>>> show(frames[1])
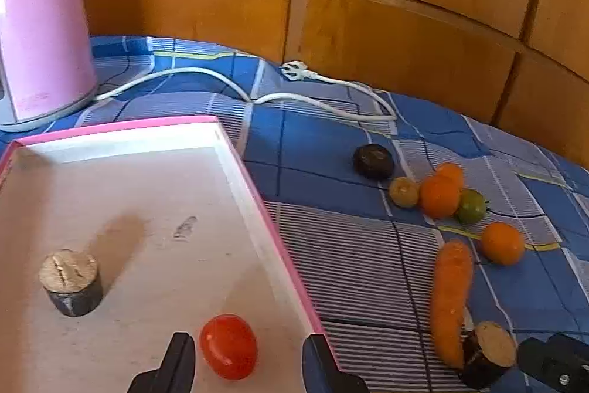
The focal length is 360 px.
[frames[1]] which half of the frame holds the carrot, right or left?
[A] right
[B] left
[A]
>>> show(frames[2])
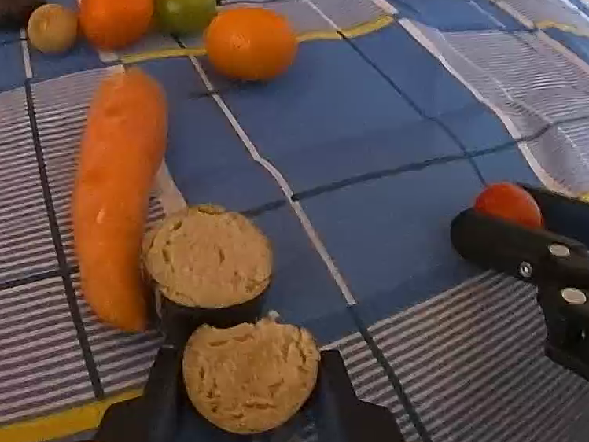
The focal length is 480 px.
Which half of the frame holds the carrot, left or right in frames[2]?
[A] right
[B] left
[B]
